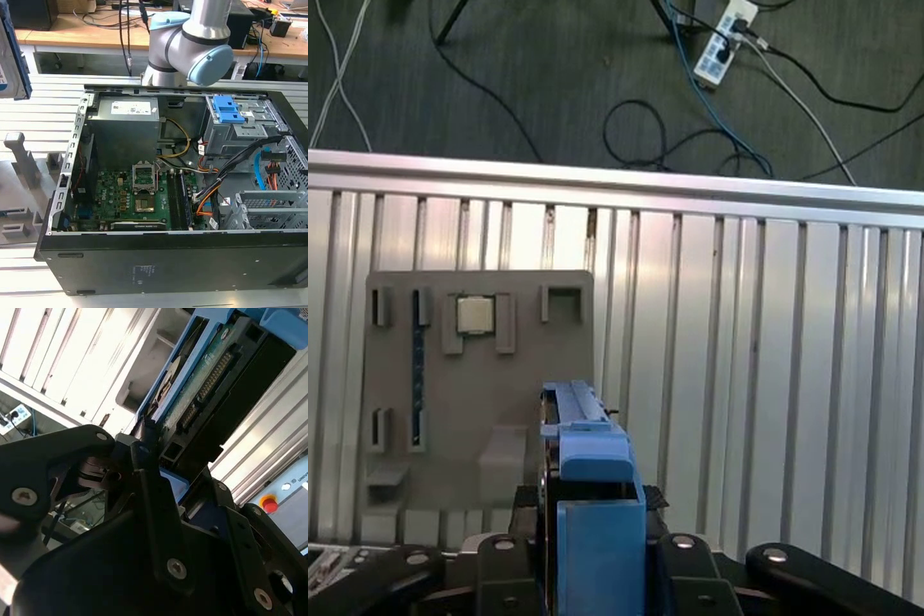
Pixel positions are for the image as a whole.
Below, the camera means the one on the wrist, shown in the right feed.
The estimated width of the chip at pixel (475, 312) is 34 millimetres.
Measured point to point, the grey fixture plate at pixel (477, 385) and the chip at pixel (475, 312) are 67 millimetres apart.
